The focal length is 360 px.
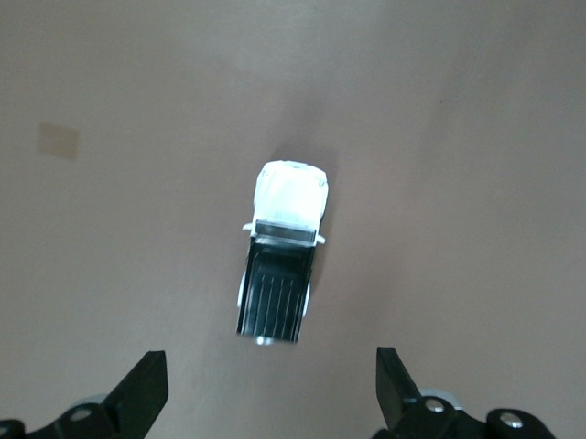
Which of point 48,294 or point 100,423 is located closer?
point 100,423

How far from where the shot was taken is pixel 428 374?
300mm

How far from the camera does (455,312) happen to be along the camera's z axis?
29.1cm

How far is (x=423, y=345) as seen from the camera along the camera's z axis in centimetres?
29.5

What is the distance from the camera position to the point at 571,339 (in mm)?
296

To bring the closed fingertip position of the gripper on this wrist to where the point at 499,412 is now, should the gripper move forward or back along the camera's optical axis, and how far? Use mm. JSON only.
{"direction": "back", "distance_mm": 63}

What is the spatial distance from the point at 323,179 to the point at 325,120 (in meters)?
0.050

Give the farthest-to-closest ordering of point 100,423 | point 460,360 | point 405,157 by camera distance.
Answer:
1. point 460,360
2. point 405,157
3. point 100,423

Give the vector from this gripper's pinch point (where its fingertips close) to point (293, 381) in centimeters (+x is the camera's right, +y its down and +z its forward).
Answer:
(0.8, 7.2, 13.4)

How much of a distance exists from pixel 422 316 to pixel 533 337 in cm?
9.7

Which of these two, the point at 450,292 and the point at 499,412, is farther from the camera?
the point at 450,292

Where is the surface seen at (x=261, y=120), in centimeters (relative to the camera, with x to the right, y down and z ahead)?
(-2.6, -7.7, 26.4)

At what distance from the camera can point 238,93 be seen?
26.1cm

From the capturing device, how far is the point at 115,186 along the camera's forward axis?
0.886ft

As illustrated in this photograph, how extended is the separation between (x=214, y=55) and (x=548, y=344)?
355 mm

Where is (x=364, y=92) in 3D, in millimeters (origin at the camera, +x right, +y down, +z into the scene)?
(51, -97, 262)

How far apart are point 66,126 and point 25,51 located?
57 millimetres

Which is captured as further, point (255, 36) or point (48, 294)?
point (48, 294)

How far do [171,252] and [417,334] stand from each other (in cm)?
21.1

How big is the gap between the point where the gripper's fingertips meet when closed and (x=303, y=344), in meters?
0.136

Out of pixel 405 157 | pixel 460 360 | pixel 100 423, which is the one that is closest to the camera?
pixel 100 423

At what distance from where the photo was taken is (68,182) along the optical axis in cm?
26.9

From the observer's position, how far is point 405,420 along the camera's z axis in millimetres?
99

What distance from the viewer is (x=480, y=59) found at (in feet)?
0.852

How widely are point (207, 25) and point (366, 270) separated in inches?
8.61

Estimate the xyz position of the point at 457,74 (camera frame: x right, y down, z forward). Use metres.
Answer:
(0.120, -0.111, 0.261)

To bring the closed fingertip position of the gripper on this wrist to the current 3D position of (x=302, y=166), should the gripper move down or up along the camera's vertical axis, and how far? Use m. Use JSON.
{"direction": "up", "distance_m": 0.102}
